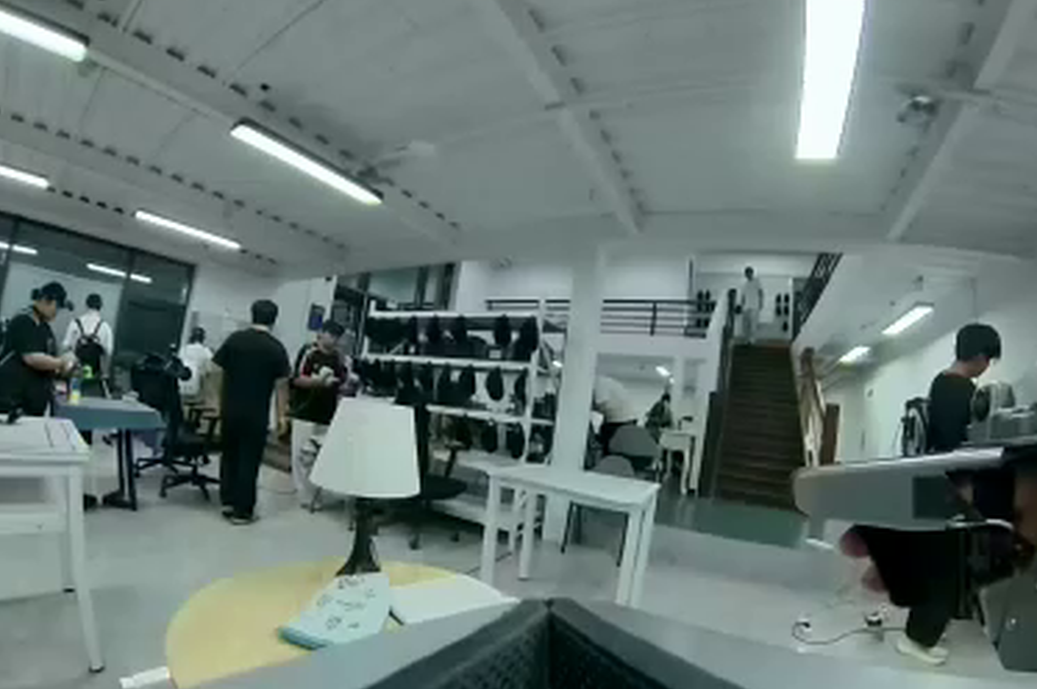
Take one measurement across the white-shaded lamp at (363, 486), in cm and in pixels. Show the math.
Physical size: about 19.2 cm
Edge pixels: (315, 486), (418, 486)
Size in the image = 418 - 315 = 103 px
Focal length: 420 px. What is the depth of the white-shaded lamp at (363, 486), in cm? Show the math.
Depth = focal length * physical size / size in the image = 420 * 19.2 / 103 = 78.3 cm
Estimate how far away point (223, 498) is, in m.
2.736
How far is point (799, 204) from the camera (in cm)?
286.7
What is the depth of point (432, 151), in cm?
244.8
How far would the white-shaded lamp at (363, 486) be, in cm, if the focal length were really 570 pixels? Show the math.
Depth = focal length * physical size / size in the image = 570 * 19.2 / 103 = 106.3 cm
